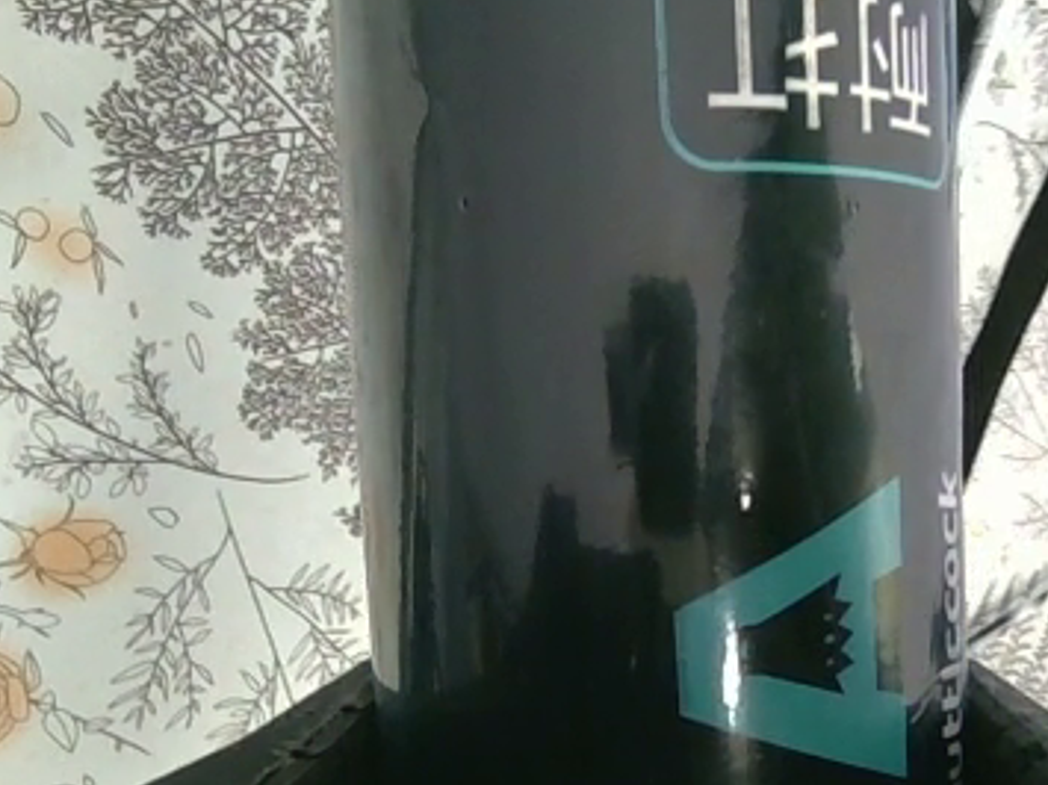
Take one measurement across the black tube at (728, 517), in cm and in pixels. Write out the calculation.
Real span ≈ 5.8 cm
Opposite edges: (367, 522), (957, 515)
Span in the image = sqrt((957 - 367)^2 + (522 - 515)^2) = 590 px
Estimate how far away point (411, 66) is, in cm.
9.9
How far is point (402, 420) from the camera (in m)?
0.104
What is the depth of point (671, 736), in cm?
9.9
